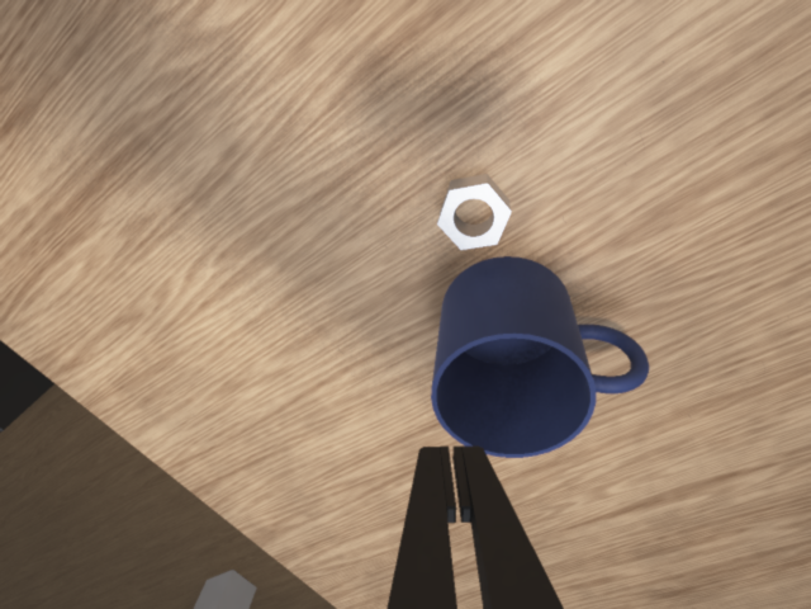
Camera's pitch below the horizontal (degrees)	58 degrees
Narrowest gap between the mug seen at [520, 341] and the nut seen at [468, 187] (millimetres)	18 mm
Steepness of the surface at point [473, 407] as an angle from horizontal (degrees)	90 degrees
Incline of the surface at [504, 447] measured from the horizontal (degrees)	89 degrees
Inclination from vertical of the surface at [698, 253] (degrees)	90 degrees
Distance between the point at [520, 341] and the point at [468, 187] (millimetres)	126 mm
